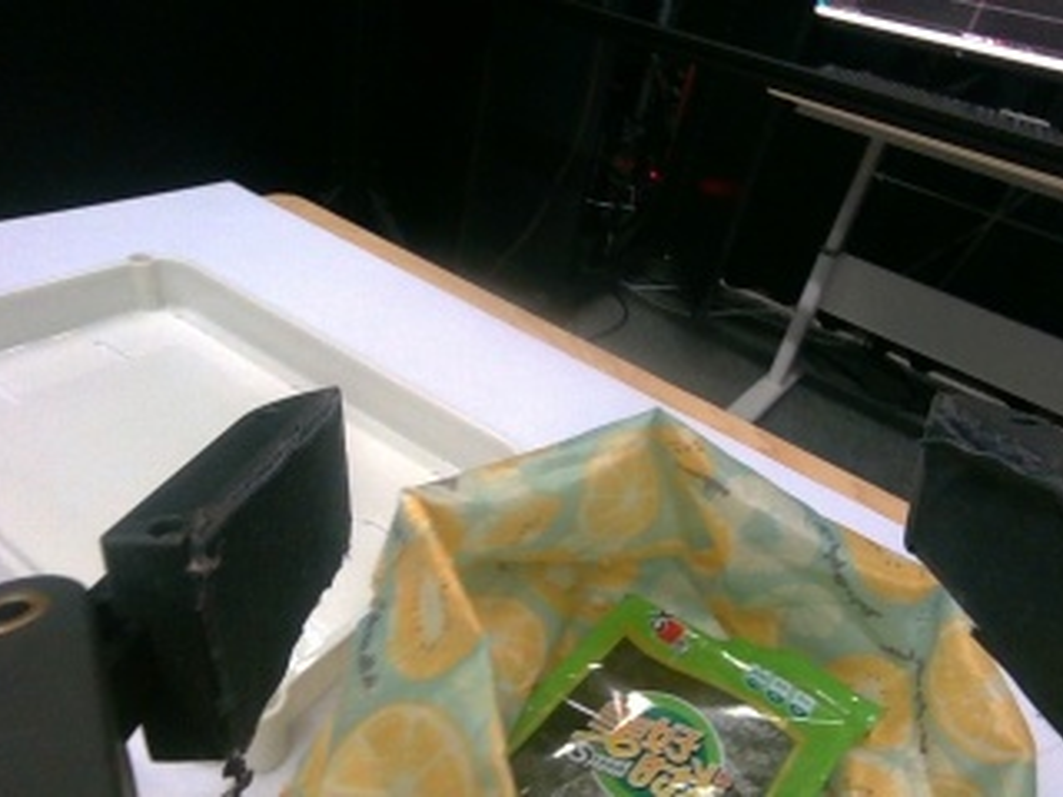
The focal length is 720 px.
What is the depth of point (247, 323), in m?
0.468
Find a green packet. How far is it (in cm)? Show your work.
Pixel: (672, 712)
Edge pixels: (533, 695), (855, 695)
Apparent size = 855 - 533 = 322 px
True size ≈ 13.1 cm
Distance from the camera = focal length * true size / apparent size = 720 * 13.1 / 322 = 29.3 cm
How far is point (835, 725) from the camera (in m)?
0.278
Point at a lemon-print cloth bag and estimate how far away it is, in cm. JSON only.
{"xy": [619, 513], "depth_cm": 27.7}
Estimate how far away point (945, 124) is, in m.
1.014
